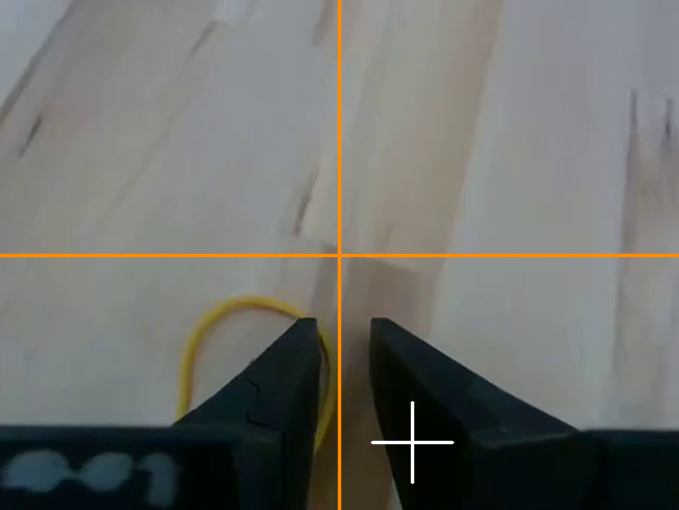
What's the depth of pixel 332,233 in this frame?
4.7 inches.
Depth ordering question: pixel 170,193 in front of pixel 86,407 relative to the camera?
Nope.
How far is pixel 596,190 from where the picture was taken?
5.2 inches.
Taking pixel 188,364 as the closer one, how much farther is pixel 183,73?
1.1 inches.
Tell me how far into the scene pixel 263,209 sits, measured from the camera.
4.8 inches.
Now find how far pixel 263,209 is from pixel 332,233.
0.8 inches.
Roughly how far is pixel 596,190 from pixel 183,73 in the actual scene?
4.8 inches.
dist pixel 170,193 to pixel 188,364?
1.8 inches.
